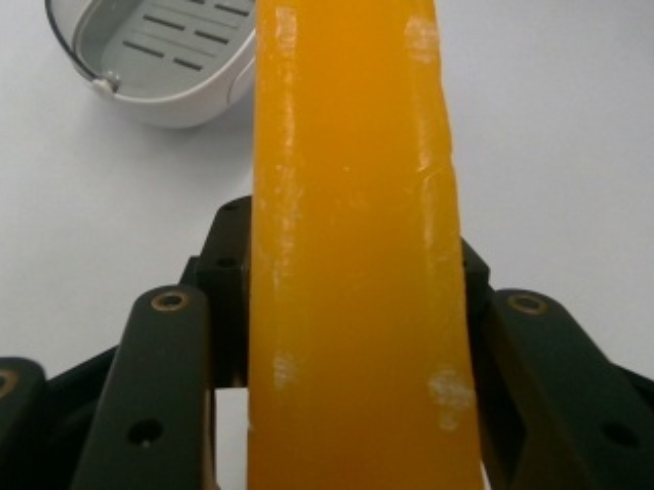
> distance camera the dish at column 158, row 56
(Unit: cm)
18.3 centimeters
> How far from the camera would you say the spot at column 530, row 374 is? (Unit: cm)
6.3 centimeters
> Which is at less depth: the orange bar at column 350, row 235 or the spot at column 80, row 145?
the orange bar at column 350, row 235
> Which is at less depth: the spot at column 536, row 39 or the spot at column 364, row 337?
the spot at column 364, row 337
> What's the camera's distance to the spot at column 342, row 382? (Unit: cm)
6.8 centimeters
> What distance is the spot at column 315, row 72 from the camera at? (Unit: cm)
8.0 centimeters
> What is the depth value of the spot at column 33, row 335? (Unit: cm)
18.8 centimeters
